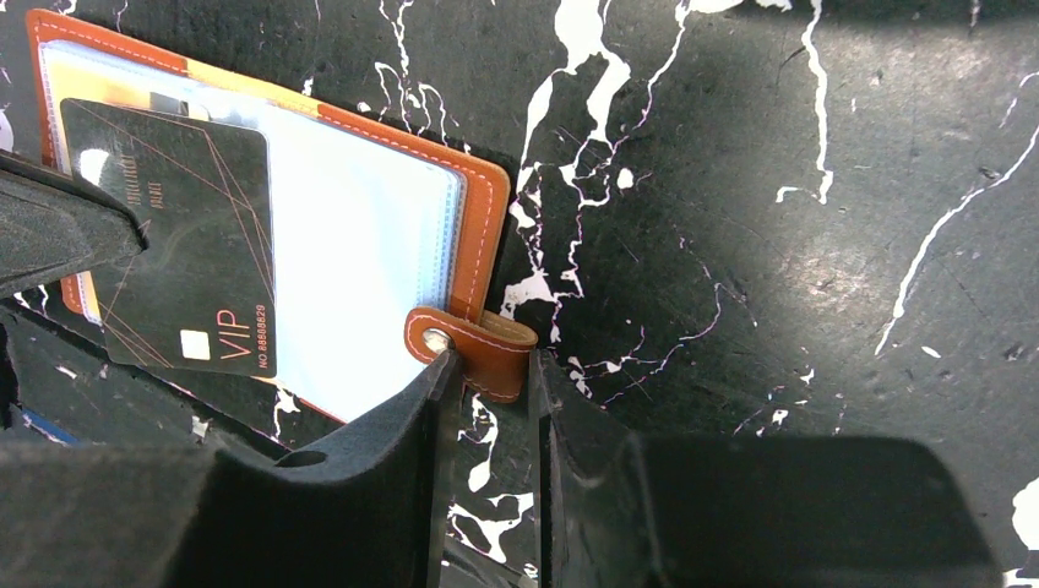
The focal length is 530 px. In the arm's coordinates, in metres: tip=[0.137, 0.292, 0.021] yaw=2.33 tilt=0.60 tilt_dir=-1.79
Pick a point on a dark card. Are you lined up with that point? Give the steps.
Dark card: at (185, 297)
Where the gripper would land, going straight down: (492, 362)
Offset right in the image ≈ -0.105 m
Offset up in the image ≈ 0.009 m
Image right, in the arm's axes = (cos(yaw), sin(yaw)) = (cos(2.33), sin(2.33)) = (-0.688, 0.725)
Image up, in the arm's axes = (-sin(yaw), cos(yaw)) = (-0.725, -0.688)
Move = offset right × image right + offset up × image up = -0.105 × (-0.688, 0.725) + 0.009 × (-0.725, -0.688) = (0.066, -0.082) m
Goal = tip + move = (0.137, 0.292) + (0.066, -0.082) = (0.203, 0.210) m
Length of the move = √(0.066² + (-0.082)²) = 0.105 m
Lined up (within 0.02 m)? 0.105 ≥ 0.02, so no
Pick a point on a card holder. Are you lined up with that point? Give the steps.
Card holder: at (495, 342)
Where the gripper would land, going straight down: (492, 362)
Offset right in the image ≈ 0.003 m
Offset up in the image ≈ 0.009 m
Image right, in the arm's axes = (cos(yaw), sin(yaw)) = (cos(2.33), sin(2.33)) = (-0.688, 0.725)
Image up, in the arm's axes = (-sin(yaw), cos(yaw)) = (-0.725, -0.688)
Move = offset right × image right + offset up × image up = 0.003 × (-0.688, 0.725) + 0.009 × (-0.725, -0.688) = (-0.009, -0.004) m
Goal = tip + move = (0.137, 0.292) + (-0.009, -0.004) = (0.128, 0.288) m
Length of the move = √((-0.009)² + (-0.004)²) = 0.010 m
Lined up (within 0.02 m)? 0.010 < 0.02, so yes
